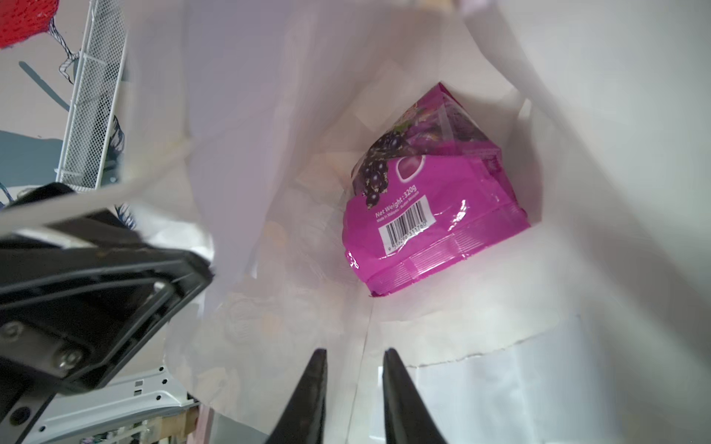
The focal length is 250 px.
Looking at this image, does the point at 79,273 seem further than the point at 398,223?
No

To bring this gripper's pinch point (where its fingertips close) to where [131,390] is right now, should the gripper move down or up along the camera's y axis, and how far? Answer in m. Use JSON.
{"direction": "down", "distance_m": 0.172}

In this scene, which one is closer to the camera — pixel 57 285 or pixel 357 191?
pixel 57 285

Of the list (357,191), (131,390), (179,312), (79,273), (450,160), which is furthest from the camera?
(131,390)

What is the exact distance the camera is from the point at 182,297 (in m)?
0.099

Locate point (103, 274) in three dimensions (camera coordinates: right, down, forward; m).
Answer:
(-0.090, 0.019, 0.090)

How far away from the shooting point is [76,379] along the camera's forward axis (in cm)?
10.3

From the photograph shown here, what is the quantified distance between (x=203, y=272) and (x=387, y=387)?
0.250ft

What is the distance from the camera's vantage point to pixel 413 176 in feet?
0.631

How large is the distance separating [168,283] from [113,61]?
24.98 inches

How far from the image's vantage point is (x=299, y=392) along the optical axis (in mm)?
72

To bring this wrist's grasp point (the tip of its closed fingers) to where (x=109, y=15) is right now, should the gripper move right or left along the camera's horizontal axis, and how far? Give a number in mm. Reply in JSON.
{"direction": "left", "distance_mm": 466}

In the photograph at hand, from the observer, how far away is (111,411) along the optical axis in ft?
1.078

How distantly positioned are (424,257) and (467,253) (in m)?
0.031

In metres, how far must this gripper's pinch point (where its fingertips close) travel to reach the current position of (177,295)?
0.074

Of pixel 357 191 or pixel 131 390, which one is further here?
pixel 131 390

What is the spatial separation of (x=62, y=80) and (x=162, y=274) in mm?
698

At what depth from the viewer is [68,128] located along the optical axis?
0.490 m

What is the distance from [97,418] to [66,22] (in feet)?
2.169

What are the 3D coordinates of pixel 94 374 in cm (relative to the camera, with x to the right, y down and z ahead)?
(-11.2, 6.3, 10.7)

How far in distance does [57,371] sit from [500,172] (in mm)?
240

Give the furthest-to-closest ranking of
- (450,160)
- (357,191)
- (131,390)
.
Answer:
(131,390) → (357,191) → (450,160)

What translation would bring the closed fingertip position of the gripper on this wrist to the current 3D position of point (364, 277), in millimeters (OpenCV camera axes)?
(10, -2, 126)

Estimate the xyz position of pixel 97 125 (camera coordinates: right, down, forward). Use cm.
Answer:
(-50.4, -17.2, 48.9)

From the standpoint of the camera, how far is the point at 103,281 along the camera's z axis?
8.9 cm

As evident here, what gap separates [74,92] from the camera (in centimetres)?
49.1

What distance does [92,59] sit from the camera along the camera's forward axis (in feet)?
1.602
